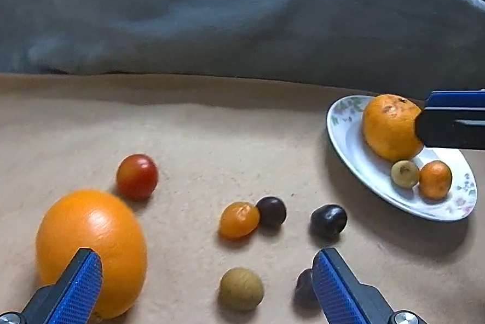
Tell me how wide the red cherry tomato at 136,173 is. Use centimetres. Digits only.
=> 3.0
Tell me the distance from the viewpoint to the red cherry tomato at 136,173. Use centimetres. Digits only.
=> 22.9
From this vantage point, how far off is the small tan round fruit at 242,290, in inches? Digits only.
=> 7.2
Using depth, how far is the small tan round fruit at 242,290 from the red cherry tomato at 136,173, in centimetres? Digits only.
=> 10.6
